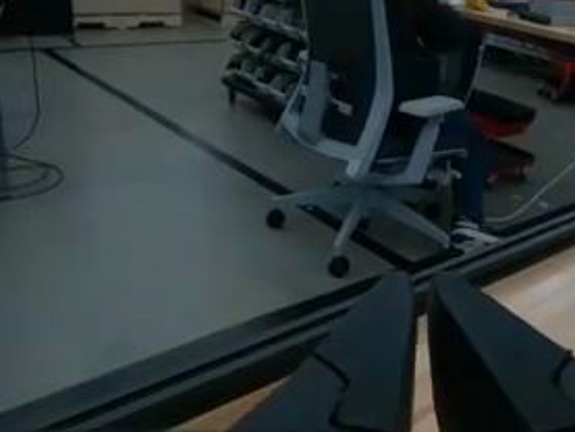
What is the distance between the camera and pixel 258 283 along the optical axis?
2.06 metres

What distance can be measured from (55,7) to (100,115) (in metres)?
1.53

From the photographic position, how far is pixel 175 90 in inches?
151.45

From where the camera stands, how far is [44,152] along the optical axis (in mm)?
2906

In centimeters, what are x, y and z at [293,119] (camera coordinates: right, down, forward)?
(2.6, -30.8, 214.1)

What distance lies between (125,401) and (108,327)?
61.60 inches

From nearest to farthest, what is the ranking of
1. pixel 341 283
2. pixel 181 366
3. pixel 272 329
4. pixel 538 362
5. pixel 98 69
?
pixel 538 362
pixel 181 366
pixel 272 329
pixel 341 283
pixel 98 69

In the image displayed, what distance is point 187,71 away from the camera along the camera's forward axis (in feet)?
13.87

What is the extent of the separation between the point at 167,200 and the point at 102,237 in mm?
338

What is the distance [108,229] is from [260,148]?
3.187 ft

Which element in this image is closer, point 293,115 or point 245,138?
point 293,115

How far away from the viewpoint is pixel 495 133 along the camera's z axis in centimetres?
277.1

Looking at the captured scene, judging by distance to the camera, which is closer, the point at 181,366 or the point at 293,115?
the point at 181,366

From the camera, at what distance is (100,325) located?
185.6cm

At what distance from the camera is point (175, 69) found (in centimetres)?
426.0

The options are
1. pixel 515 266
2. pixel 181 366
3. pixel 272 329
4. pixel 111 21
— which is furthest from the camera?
pixel 111 21

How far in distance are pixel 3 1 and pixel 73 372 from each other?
3362 millimetres

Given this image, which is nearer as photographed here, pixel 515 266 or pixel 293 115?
pixel 515 266

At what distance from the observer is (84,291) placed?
1.99 meters

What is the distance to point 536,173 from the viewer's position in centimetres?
292.8

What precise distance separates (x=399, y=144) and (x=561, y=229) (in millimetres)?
1447

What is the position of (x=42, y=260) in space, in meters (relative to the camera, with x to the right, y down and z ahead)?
(-0.729, 0.132, 2.134)

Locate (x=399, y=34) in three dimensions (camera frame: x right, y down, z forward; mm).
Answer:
(308, -495, 1792)
